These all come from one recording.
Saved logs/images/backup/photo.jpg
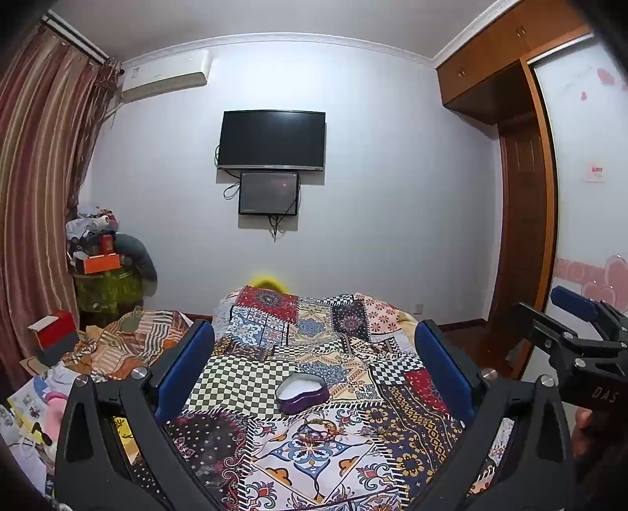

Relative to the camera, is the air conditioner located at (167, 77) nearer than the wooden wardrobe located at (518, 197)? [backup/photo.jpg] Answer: Yes
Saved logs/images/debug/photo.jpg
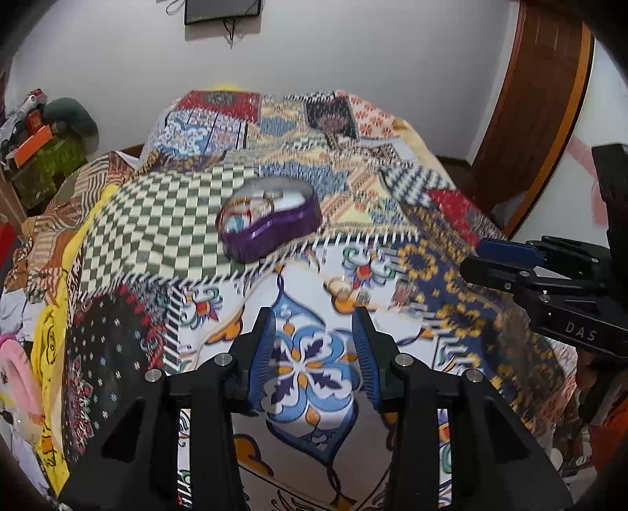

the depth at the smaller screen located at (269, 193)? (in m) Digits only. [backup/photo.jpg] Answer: 1.53
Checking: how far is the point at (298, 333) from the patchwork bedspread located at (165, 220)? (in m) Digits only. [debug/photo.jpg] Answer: 0.21
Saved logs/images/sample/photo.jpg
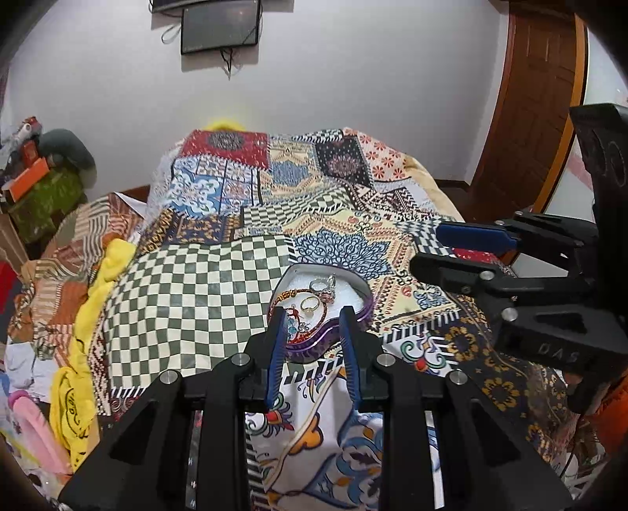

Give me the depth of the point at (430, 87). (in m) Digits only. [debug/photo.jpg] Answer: 1.27
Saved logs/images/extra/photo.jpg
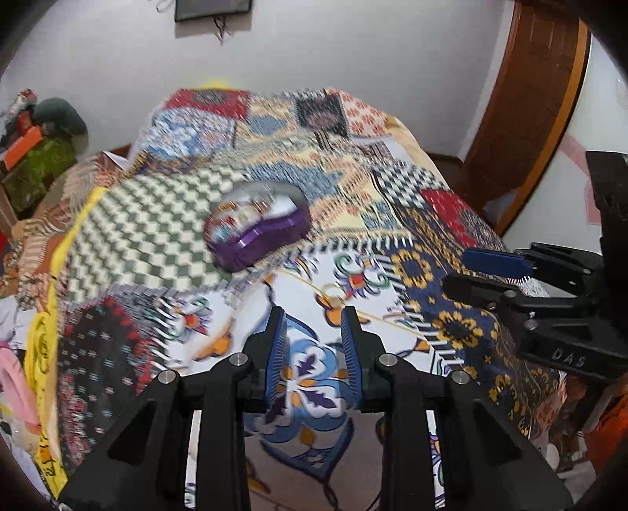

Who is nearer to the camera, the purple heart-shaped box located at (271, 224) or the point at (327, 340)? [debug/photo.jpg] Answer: point at (327, 340)
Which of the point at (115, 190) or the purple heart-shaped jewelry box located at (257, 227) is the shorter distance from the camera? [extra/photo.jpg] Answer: purple heart-shaped jewelry box located at (257, 227)
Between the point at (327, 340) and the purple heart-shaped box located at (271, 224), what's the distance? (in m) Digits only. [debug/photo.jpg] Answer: 0.11
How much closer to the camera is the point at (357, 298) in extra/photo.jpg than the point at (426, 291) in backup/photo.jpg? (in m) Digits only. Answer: 1.67
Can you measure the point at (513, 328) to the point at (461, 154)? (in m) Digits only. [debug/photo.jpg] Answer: 2.27
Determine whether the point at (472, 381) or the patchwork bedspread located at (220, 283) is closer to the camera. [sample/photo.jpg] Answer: point at (472, 381)
